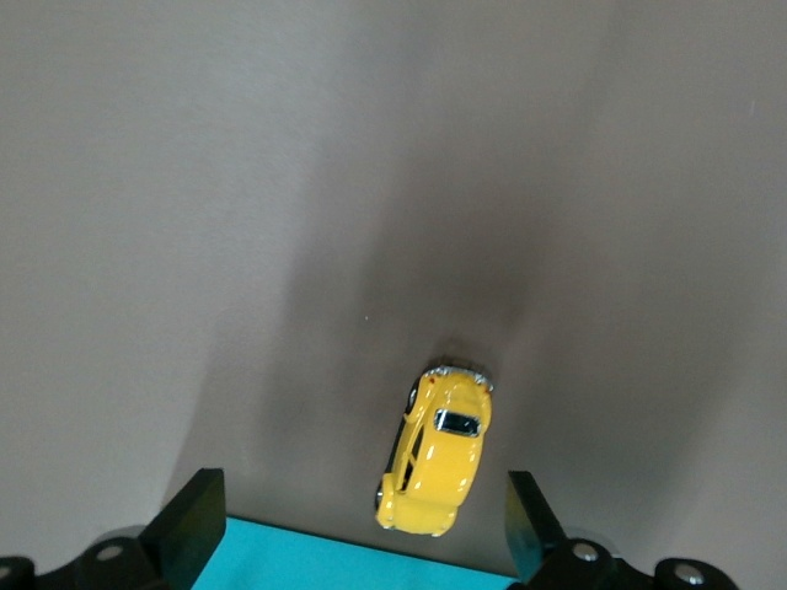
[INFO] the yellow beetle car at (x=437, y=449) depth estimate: 26 centimetres
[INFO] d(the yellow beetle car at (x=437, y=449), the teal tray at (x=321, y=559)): 10 centimetres
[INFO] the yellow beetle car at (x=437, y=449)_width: 5 centimetres
